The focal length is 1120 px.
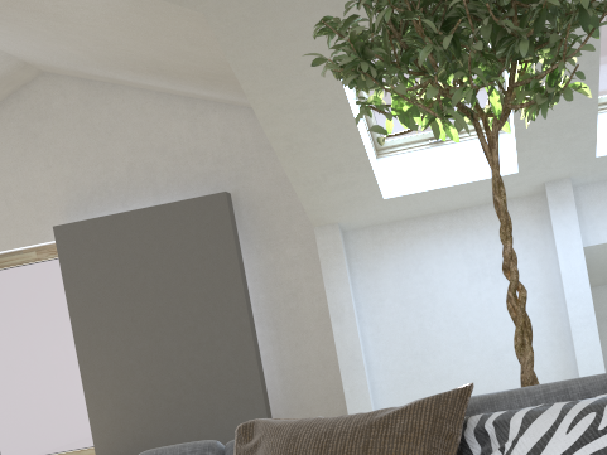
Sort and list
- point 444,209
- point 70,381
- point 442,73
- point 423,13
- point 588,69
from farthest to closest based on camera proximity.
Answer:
point 70,381 → point 444,209 → point 588,69 → point 423,13 → point 442,73

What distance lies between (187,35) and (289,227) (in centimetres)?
312

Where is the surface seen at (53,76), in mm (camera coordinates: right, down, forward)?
(-2280, -1367, 10553)

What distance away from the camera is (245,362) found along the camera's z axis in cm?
976

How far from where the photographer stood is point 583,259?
8.65 m

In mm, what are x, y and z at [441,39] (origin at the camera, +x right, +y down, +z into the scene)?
(327, -442, 2701)

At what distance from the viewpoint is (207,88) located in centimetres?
953

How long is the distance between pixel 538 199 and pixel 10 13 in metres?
4.16

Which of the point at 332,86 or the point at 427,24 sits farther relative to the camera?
the point at 332,86

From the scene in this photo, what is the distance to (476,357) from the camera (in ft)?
29.2

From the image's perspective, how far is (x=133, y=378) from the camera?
9.93 m

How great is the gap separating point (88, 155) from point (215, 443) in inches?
321

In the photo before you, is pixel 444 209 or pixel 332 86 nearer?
pixel 332 86

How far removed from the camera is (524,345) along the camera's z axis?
9.38 ft

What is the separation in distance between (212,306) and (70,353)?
1.67 metres

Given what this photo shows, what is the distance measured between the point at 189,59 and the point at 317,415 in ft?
11.4

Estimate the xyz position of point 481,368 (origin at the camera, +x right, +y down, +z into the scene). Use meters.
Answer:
(1.43, 1.13, 8.89)

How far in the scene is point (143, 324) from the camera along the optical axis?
9940mm

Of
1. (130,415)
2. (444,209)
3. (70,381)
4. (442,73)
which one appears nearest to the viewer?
(442,73)

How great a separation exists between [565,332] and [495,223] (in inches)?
40.6

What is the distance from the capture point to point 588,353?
8.59m

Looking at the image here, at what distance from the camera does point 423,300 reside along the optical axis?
9007 mm
